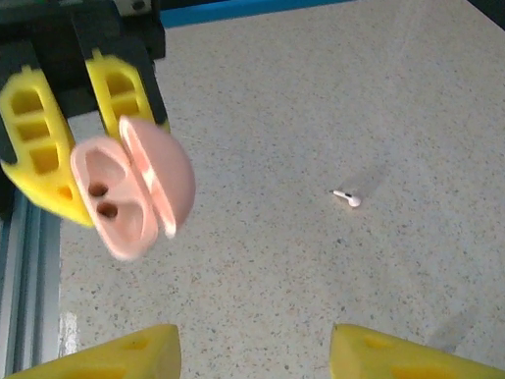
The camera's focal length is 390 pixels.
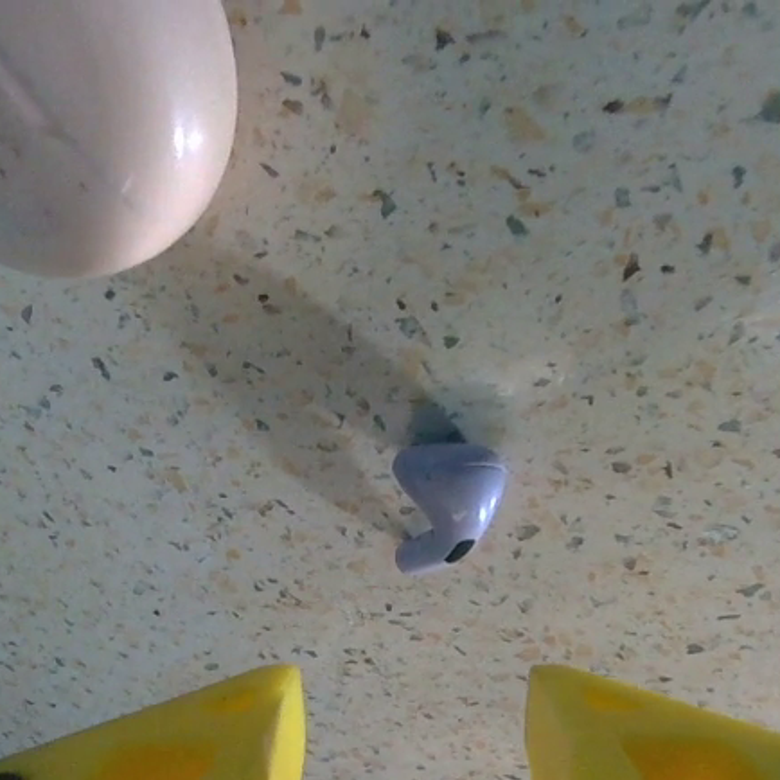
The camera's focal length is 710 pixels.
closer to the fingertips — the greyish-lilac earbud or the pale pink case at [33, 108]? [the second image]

greyish-lilac earbud

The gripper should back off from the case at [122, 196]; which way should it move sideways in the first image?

right

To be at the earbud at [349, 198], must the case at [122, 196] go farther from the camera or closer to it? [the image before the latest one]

farther

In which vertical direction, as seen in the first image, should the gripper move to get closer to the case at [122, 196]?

up

